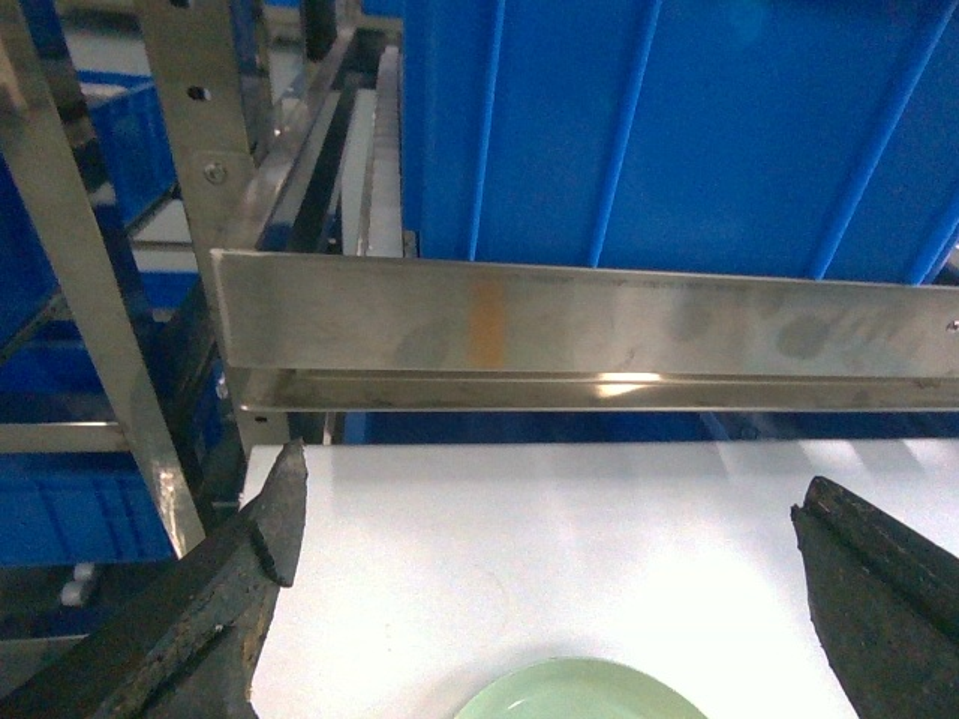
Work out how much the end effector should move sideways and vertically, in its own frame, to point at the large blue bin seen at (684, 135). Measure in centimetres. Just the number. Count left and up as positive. -8.5, 2.1
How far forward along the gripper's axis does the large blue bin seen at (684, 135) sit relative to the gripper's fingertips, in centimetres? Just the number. 23.5
